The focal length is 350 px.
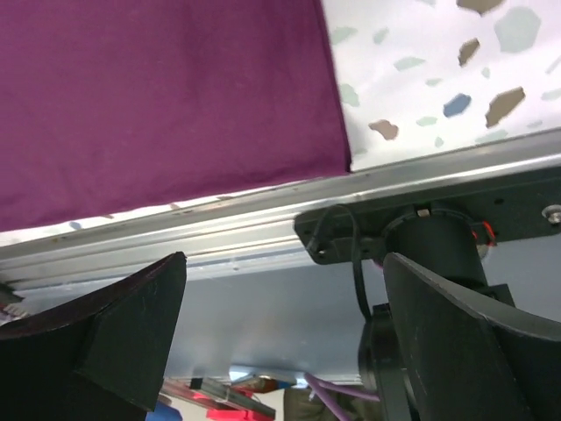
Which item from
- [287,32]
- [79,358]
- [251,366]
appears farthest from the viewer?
[251,366]

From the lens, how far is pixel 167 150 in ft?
0.764

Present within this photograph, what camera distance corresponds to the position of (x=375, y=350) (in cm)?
18.8

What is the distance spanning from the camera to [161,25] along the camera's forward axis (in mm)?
169

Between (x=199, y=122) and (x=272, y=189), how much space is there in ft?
0.252

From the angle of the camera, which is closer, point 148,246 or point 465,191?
point 465,191

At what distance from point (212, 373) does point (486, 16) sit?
2.472 ft

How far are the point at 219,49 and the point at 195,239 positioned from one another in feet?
0.626

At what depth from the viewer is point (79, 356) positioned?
72mm

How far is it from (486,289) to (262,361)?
0.501 meters

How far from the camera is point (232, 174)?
0.243m

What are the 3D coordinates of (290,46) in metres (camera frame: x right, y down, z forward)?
(0.002, -0.085, 0.173)

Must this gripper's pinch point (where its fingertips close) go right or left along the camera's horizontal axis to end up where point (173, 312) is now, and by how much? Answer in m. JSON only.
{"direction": "left", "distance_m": 0.042}

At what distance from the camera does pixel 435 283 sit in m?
0.102

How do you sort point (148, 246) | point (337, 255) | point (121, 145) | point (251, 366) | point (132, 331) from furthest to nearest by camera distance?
point (251, 366) > point (148, 246) > point (337, 255) > point (121, 145) > point (132, 331)

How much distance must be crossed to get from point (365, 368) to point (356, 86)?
0.526ft

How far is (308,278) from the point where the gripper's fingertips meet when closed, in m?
0.220

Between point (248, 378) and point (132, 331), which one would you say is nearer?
point (132, 331)

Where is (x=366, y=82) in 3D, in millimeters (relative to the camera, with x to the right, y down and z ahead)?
(43, -73, 187)

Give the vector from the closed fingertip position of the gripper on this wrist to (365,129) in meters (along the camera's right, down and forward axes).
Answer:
(0.049, -0.071, 0.063)

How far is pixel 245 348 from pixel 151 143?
434 millimetres

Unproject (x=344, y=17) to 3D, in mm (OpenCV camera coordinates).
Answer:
(27, -94, 162)

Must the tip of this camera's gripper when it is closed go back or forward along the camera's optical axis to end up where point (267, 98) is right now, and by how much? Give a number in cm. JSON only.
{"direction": "forward", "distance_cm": 4.7}

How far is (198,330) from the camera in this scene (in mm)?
518

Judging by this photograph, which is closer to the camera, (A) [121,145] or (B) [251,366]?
(A) [121,145]

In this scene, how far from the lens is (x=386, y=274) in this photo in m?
0.148

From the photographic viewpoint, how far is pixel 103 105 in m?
0.207
